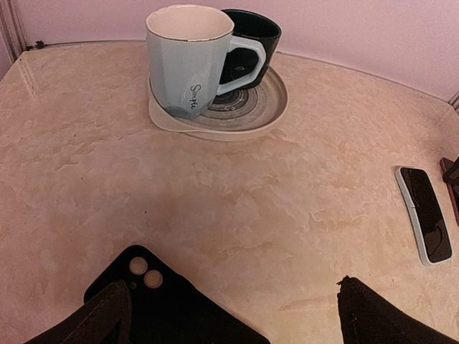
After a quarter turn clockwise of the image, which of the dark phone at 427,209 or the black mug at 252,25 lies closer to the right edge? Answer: The black mug.
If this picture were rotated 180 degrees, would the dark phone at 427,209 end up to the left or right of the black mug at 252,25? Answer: Left.
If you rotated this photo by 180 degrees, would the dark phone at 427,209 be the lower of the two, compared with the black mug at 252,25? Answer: No.
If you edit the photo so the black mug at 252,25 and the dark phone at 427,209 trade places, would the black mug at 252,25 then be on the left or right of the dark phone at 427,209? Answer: Right.
